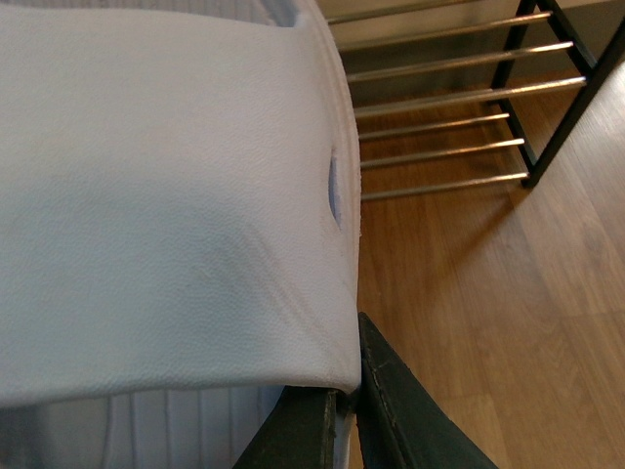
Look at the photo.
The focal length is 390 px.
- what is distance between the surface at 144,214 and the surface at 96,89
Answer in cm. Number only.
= 2.8
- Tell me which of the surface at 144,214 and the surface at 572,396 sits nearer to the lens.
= surface at 144,214
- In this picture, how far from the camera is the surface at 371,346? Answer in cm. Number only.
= 8.0
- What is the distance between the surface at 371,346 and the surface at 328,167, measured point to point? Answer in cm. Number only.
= 3.9
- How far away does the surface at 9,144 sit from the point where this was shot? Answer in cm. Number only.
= 6.4
